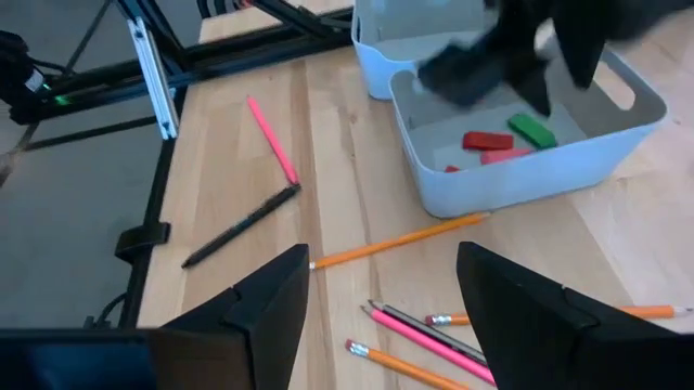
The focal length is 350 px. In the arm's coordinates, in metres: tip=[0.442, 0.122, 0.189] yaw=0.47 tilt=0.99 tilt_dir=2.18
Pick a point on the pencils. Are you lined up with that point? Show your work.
Pencils: at (418, 338)
Going straight down, the gripper lands at: (417, 366)
Gap right in the picture ≈ 0.003 m
Gap up in the picture ≈ 0.020 m
Picture right, in the arm's axes = (cos(yaw), sin(yaw)) = (cos(0.47), sin(0.47)) = (0.892, 0.453)
Picture up, in the arm's axes = (-sin(yaw), cos(yaw)) = (-0.453, 0.892)
Move = gap right · picture right + gap up · picture up = 0.003 · (0.892, 0.453) + 0.020 · (-0.453, 0.892) = (-0.006, 0.019) m
New position = tip + move = (0.442, 0.122) + (-0.006, 0.019) = (0.436, 0.141) m
Length of the move = √((-0.006)² + 0.019²) = 0.01992 m
Lined up (within 0.02 m)? 0.01992 < 0.02, so yes
